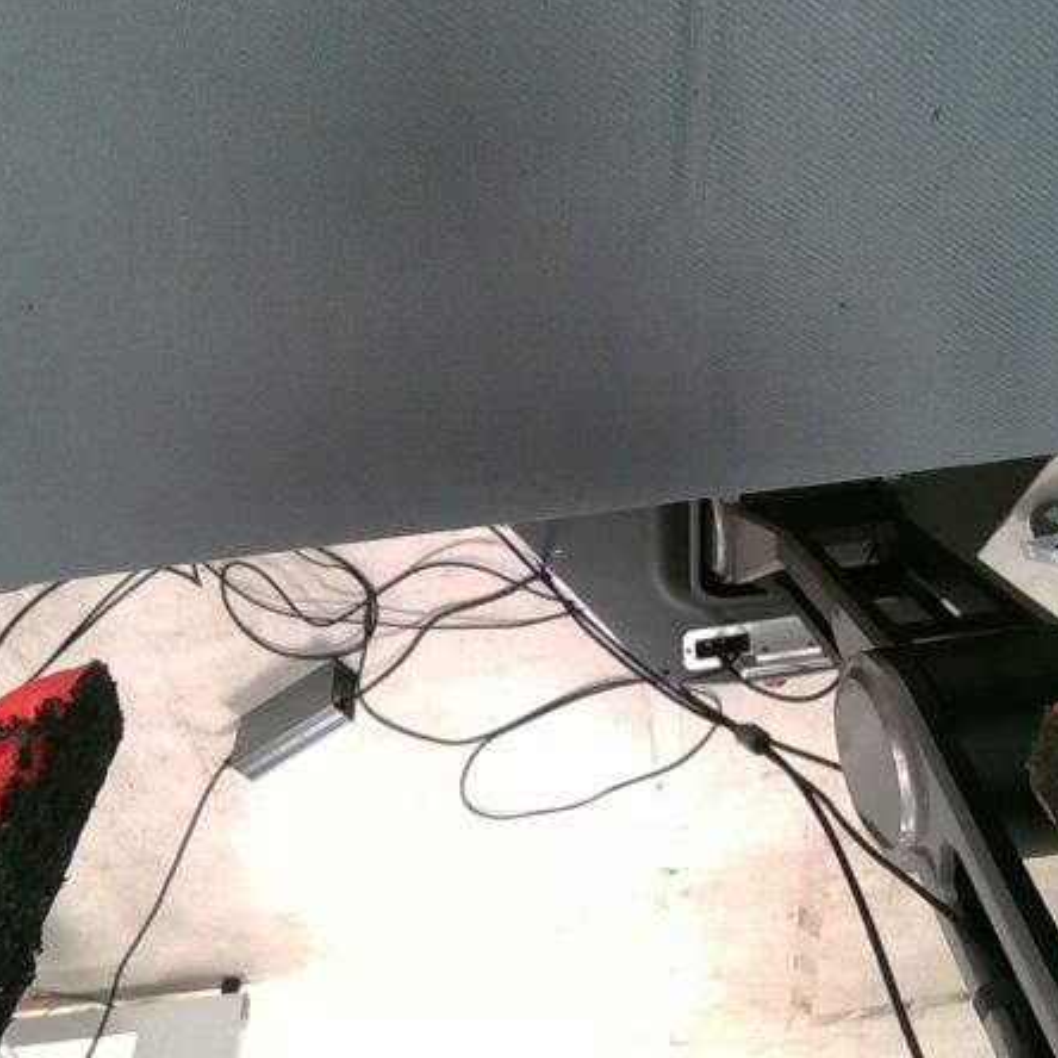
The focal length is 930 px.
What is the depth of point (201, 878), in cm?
166.3
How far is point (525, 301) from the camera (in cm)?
18.2
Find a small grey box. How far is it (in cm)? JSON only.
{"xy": [318, 701], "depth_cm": 135.2}
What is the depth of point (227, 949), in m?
1.787
